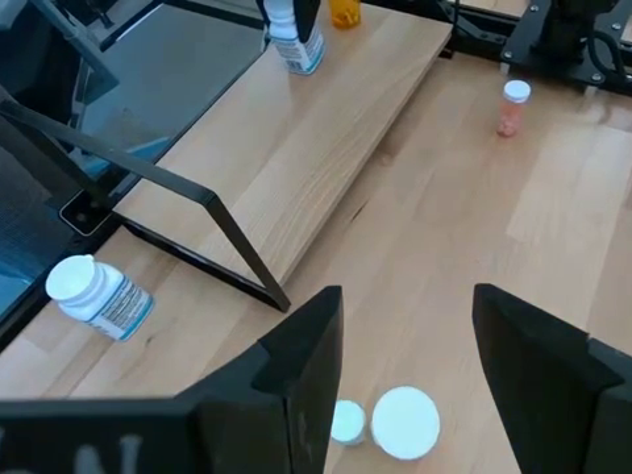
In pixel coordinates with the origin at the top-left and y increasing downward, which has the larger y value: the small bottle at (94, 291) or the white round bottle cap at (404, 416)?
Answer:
The white round bottle cap.
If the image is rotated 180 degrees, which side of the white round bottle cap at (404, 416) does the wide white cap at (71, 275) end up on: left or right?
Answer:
Right.
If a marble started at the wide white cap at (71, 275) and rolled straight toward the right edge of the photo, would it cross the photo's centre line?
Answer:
Yes.
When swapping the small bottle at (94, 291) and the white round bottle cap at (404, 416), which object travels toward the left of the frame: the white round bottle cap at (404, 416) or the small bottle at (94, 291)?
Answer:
The white round bottle cap.
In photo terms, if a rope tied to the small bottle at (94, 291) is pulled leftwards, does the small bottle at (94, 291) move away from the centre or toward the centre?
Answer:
Away from the centre.
